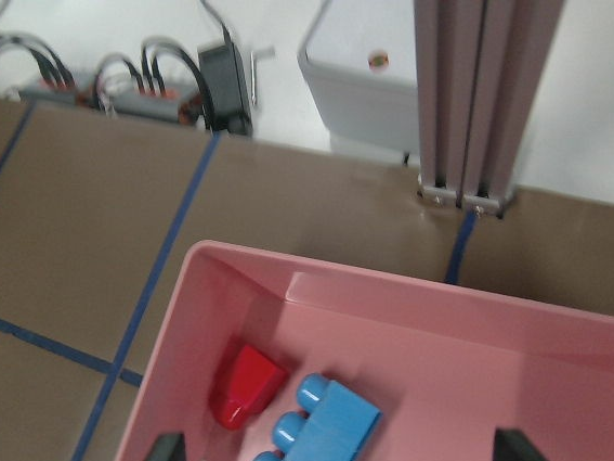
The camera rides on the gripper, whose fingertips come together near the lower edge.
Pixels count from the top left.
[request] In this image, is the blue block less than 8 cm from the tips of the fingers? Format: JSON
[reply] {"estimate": false}
